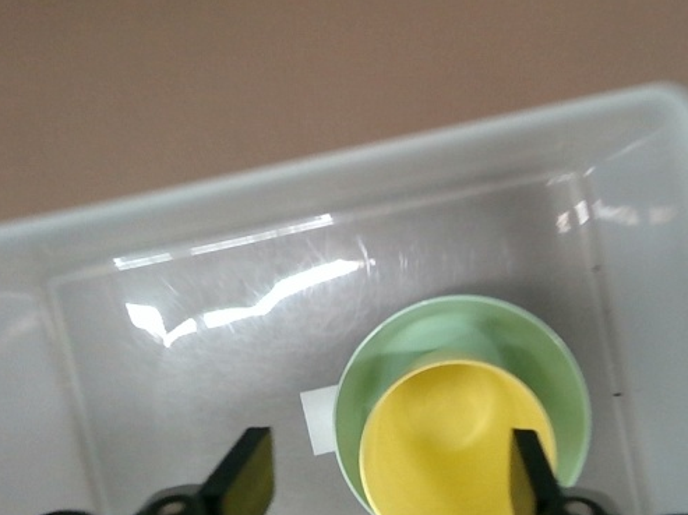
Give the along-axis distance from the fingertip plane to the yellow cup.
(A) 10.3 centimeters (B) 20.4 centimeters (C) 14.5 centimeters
A
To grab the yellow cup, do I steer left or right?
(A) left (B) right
B
